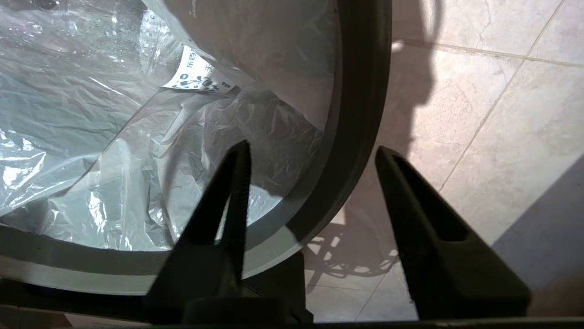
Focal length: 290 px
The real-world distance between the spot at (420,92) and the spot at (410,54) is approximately 2in.
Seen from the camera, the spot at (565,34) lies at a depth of 13in.
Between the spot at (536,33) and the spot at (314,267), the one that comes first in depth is the spot at (536,33).
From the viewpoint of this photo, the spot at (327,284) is 29in away.
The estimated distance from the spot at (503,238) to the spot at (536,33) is 16in.
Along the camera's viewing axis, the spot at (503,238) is 23in out.
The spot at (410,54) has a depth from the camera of 14in.
